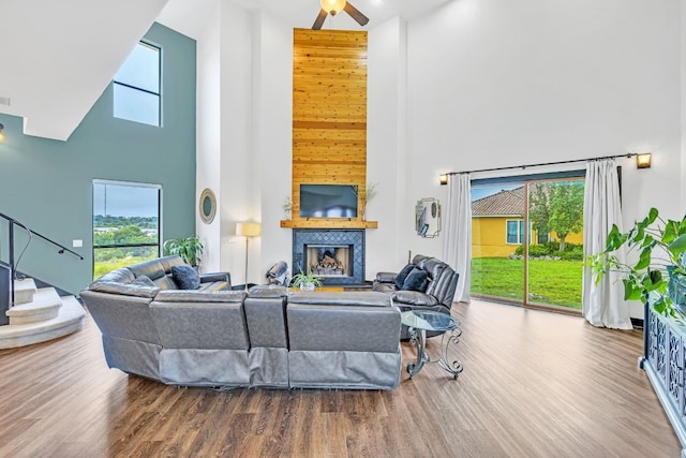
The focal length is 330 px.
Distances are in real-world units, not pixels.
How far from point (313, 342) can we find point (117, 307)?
1.72 m

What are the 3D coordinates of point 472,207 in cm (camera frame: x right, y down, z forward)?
(257, -43, 658)

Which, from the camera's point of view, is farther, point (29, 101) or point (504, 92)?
point (504, 92)

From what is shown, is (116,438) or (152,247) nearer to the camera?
(116,438)

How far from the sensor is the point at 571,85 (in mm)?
5277

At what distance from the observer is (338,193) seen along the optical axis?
7355 millimetres

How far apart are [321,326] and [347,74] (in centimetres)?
639

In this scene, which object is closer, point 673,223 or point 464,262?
point 673,223

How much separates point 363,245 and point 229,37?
530cm

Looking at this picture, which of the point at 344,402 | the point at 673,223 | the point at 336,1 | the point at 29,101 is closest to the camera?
the point at 673,223

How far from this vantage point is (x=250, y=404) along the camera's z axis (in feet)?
8.73

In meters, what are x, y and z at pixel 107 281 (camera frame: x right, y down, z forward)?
(-2.26, 0.50, 3.17)

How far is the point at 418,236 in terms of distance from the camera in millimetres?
7129

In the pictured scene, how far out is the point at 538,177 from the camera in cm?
566

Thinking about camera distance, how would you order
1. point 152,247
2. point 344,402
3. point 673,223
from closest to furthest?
point 673,223, point 344,402, point 152,247

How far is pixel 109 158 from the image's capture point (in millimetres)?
6336

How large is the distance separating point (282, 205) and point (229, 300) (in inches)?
187

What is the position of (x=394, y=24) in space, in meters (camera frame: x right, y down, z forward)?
(1.14, -4.47, 7.23)

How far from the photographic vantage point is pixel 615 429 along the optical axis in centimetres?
238

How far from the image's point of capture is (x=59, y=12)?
238cm

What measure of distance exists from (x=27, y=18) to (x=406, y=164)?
617cm

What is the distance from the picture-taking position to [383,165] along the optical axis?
7.30 m

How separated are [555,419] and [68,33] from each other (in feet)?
15.9
